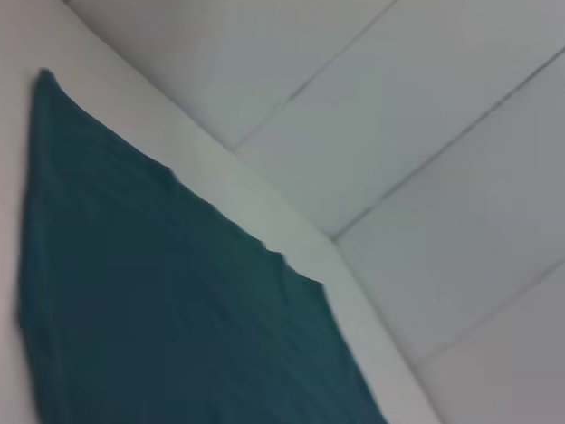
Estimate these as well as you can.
> Depth-wise, which is further back, the surface at (244, 176) or the surface at (138, 244)?
surface at (244, 176)
> Depth-wise, which is further back, the surface at (467, 62) or the surface at (67, 18)?
surface at (467, 62)
> Depth-wise, which is further back, the surface at (285, 215) or the surface at (10, 66)?
surface at (285, 215)
> Estimate the camera's range to the surface at (163, 92). (in m) Leave out the unit.
0.986
